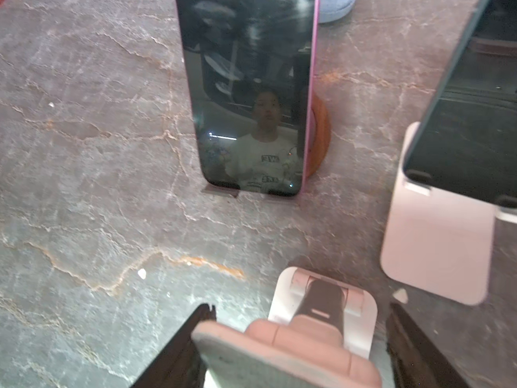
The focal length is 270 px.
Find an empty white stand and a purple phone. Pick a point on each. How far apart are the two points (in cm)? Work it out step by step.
Empty white stand: at (281, 373), depth ≈ 6.5 cm
Purple phone: at (249, 62), depth ≈ 13.8 cm
Offset in the image plane ≈ 10.1 cm
Depth offset = 13.8 − 6.5 = 7.3 cm
Distance = √(offset in the image plane² + depth offset²) = √(10.1² + 7.3²) = 12.5 cm
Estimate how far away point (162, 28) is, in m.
0.271
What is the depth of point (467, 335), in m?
0.169
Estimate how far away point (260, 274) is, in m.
0.194
